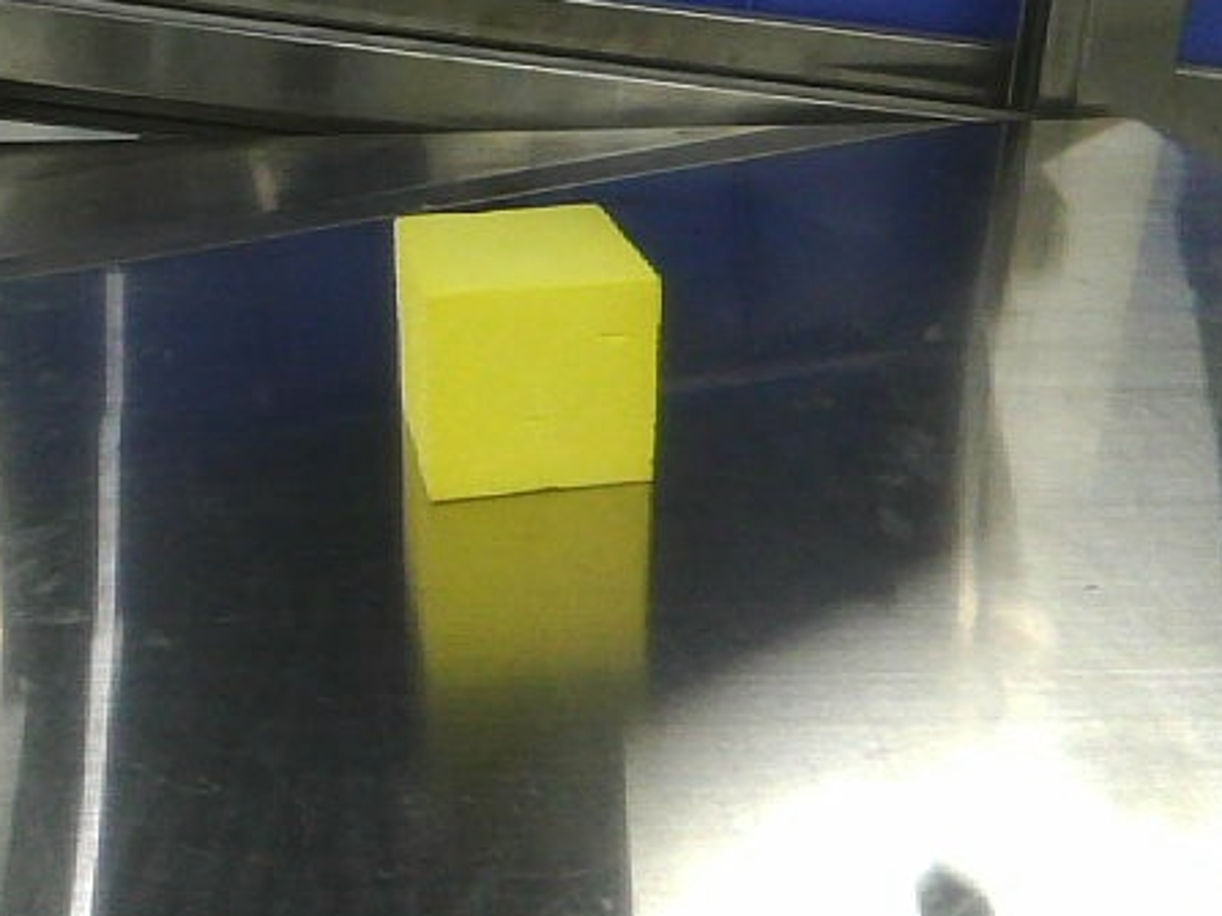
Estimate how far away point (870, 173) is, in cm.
77.5
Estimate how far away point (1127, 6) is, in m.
0.658
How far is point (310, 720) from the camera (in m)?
0.280
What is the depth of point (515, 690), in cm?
37.7
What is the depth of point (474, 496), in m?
0.353
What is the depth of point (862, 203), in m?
0.780
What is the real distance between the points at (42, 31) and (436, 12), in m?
0.200
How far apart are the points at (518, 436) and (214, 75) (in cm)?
39.0
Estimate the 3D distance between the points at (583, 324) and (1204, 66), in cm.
59.4
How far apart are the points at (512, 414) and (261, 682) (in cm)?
9.7
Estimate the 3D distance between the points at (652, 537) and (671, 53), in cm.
41.1
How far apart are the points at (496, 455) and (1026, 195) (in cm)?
47.7
